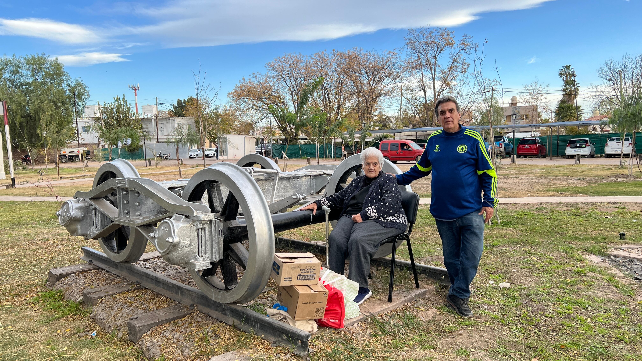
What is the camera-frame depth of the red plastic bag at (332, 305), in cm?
324.0
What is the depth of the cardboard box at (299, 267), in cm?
313.5
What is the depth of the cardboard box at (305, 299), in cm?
310.0
